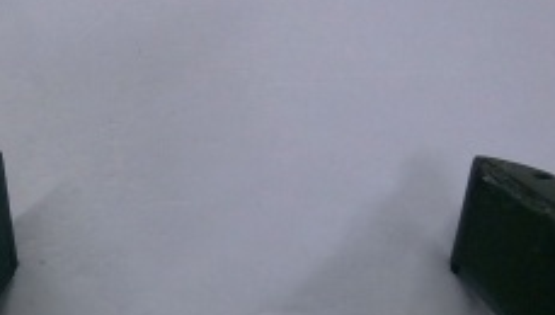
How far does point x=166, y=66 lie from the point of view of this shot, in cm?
12.0

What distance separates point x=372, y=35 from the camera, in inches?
5.3

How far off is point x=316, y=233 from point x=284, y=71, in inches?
1.6

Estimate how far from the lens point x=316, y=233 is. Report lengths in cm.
10.5

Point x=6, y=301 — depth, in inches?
3.5

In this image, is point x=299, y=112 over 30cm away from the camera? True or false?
False.

